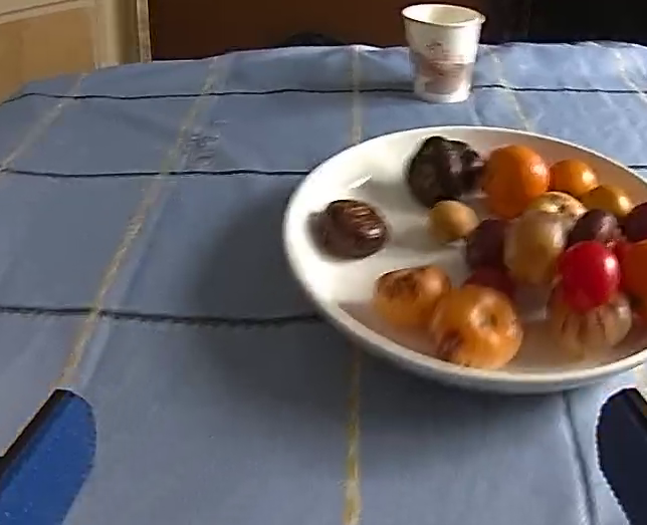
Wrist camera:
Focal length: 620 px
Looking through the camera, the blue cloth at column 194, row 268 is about 39.3 centimetres away.
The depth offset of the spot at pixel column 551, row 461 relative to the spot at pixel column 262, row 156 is -24.1 centimetres.
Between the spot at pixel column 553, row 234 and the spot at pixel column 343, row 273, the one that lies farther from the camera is the spot at pixel column 343, row 273.
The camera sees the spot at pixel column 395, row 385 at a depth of 31.3 centimetres.
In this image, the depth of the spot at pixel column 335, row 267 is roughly 36.9 centimetres.
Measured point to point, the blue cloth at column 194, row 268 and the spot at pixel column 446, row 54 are 32.0 centimetres apart.
